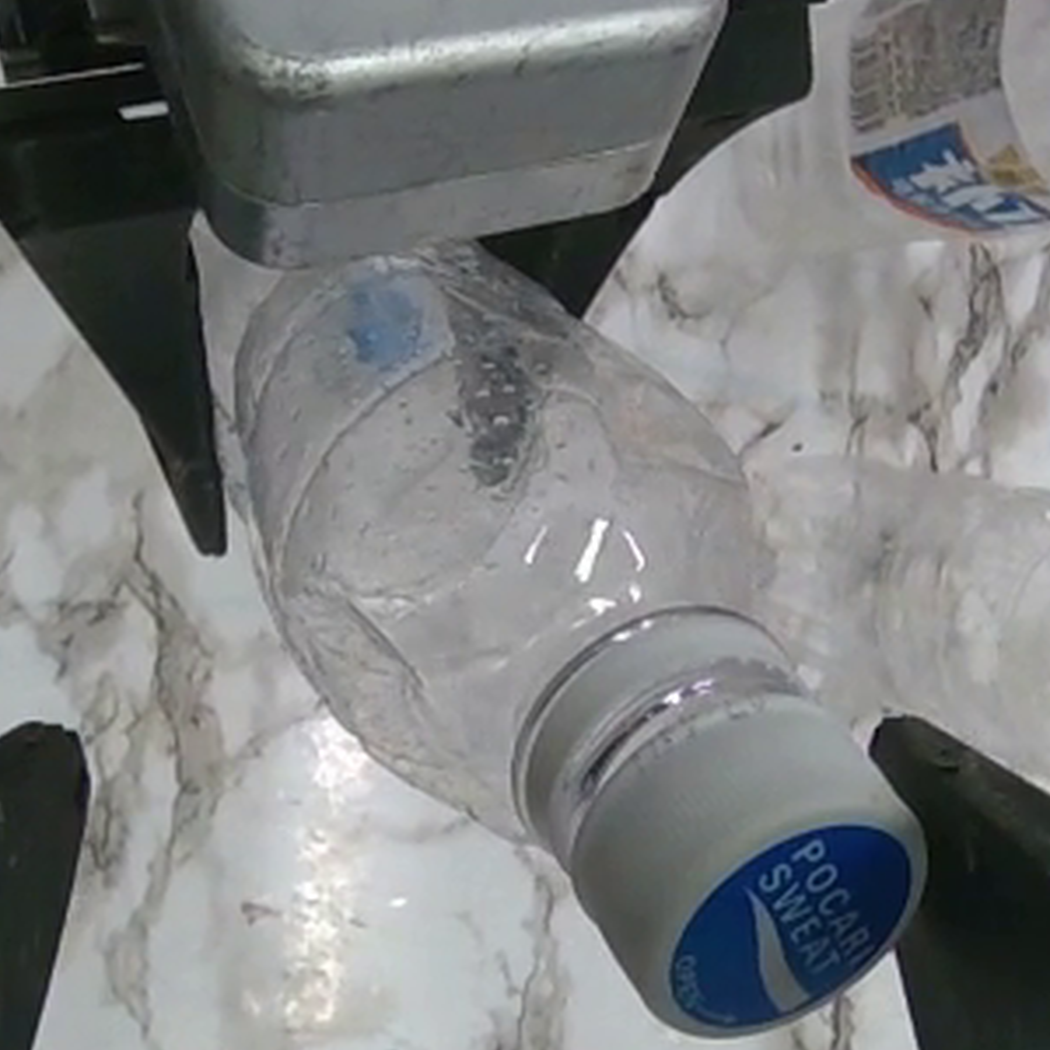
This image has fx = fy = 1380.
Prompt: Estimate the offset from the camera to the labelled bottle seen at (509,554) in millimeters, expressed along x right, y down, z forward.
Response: (-2, -2, 147)

